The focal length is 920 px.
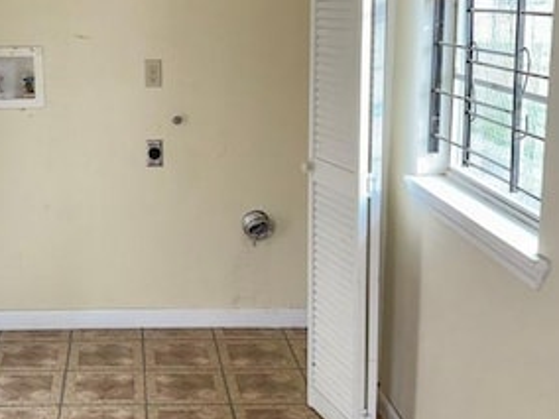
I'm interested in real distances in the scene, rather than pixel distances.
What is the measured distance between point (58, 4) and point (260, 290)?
57.3 inches

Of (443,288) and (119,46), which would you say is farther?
(119,46)

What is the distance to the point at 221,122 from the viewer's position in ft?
12.2

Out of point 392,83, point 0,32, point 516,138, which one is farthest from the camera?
point 0,32

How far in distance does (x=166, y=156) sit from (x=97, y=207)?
36 cm

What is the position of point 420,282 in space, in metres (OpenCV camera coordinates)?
(0.39, 0.20, 2.73)

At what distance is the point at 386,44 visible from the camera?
2.75 meters

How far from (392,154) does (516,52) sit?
80cm

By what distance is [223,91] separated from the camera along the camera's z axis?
3.70 metres

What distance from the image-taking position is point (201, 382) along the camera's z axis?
3.38 meters

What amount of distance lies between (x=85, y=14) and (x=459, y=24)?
160 cm

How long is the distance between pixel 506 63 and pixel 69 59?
6.16ft

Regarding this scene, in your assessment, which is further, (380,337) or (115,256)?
(115,256)

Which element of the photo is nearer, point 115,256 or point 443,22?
point 443,22

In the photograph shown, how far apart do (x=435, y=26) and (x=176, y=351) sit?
1699 mm

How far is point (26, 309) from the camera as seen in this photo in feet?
12.4

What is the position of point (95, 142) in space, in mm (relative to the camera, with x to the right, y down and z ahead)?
(-749, -271, 3664)

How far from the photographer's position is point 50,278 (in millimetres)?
3778

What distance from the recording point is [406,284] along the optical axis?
9.40 feet

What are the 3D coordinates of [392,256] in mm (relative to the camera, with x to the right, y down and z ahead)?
(348, 145, 2988)

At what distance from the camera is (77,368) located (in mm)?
3440

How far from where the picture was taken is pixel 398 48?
2.84m

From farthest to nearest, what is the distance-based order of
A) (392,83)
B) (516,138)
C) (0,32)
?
1. (0,32)
2. (392,83)
3. (516,138)
